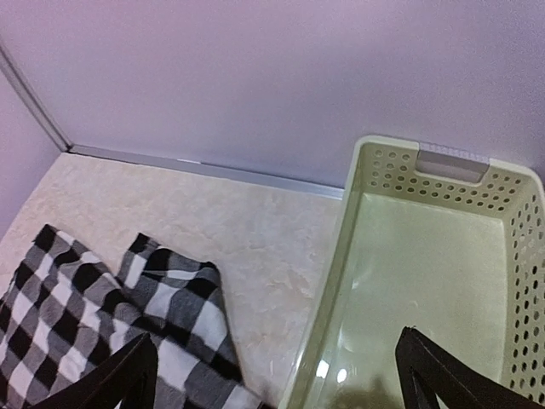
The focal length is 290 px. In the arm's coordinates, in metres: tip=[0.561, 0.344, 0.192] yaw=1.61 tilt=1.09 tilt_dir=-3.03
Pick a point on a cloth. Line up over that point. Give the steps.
Cloth: pixel (69, 314)
Going straight down, the gripper lands at: (303, 374)
Offset right in the image ≈ -0.300 m
Offset up in the image ≈ 0.056 m
Image right, in the arm's axes = (cos(yaw), sin(yaw)) = (cos(1.61), sin(1.61)) = (-0.039, 0.999)
Image up, in the arm's axes = (-sin(yaw), cos(yaw)) = (-0.999, -0.039)
Move = offset right * image right + offset up * image up = -0.300 * (-0.039, 0.999) + 0.056 * (-0.999, -0.039) = (-0.044, -0.302) m
New position = tip + move = (0.561, 0.344) + (-0.044, -0.302) = (0.517, 0.042) m
Length of the move = sqrt((-0.044)^2 + (-0.302)^2) = 0.305 m
Lined up to begin with (within 0.02 m)? 0.305 >= 0.02, so no
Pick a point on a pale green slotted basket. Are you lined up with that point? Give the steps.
Pale green slotted basket: pixel (439, 255)
Going straight down, the gripper lands at: (303, 374)
Offset right in the image ≈ 0.153 m
Offset up in the image ≈ 0.107 m
Image right, in the arm's axes = (cos(yaw), sin(yaw)) = (cos(1.61), sin(1.61)) = (-0.039, 0.999)
Image up, in the arm's axes = (-sin(yaw), cos(yaw)) = (-0.999, -0.039)
Move = offset right * image right + offset up * image up = 0.153 * (-0.039, 0.999) + 0.107 * (-0.999, -0.039) = (-0.113, 0.149) m
New position = tip + move = (0.561, 0.344) + (-0.113, 0.149) = (0.448, 0.493) m
Length of the move = sqrt((-0.113)^2 + 0.149^2) = 0.187 m
Lined up (within 0.02 m)? 0.187 >= 0.02, so no
